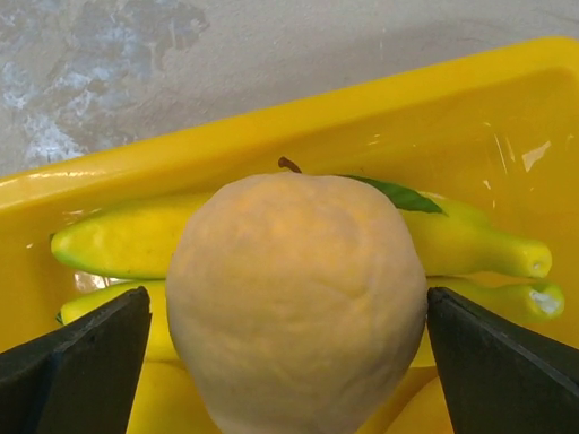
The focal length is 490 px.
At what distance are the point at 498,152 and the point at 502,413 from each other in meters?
0.151

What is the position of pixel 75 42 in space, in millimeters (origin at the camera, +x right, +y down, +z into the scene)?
(-97, -79, 222)

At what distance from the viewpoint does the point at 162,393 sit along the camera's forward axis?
17.1cm

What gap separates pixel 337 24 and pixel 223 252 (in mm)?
150

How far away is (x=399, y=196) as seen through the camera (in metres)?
0.167

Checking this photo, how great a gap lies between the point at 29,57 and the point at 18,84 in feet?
0.044

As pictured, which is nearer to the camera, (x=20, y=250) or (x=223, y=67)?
(x=20, y=250)

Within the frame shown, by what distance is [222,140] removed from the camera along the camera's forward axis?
0.163m

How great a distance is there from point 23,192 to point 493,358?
5.73 inches

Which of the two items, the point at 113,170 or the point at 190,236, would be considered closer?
the point at 190,236

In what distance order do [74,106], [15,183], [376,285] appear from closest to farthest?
[376,285]
[15,183]
[74,106]

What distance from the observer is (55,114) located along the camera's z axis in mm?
220

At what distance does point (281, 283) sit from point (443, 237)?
0.239 ft

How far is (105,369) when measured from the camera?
0.114 m

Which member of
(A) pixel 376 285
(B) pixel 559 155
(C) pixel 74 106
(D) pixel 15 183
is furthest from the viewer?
(C) pixel 74 106

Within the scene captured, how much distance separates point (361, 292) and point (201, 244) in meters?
0.041

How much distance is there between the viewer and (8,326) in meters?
0.187

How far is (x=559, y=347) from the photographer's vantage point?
96mm

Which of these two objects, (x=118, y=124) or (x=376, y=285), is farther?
(x=118, y=124)

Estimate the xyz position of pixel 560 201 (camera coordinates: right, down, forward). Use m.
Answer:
(0.108, -0.006, 0.193)

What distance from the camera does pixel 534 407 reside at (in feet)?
0.276

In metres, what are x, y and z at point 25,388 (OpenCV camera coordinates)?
(-0.044, 0.028, 0.081)

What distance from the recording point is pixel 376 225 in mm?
123
